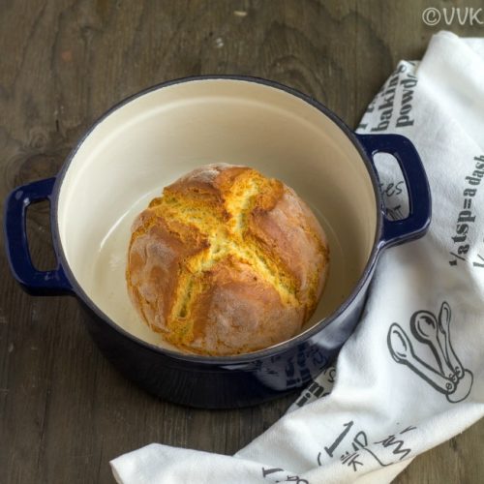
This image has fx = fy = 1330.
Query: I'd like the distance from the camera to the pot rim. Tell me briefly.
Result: It's 876 millimeters away.
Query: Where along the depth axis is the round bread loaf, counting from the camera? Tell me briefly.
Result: The camera is 918 millimeters from the round bread loaf.
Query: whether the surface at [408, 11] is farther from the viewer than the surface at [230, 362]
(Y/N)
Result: Y.
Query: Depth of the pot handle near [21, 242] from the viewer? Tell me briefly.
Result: The pot handle near [21, 242] sits about 926 millimeters away.
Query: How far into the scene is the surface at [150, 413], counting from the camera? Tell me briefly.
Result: The surface at [150, 413] sits about 976 millimeters away.
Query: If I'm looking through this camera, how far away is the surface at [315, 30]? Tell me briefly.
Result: Maybe 1146 millimeters.
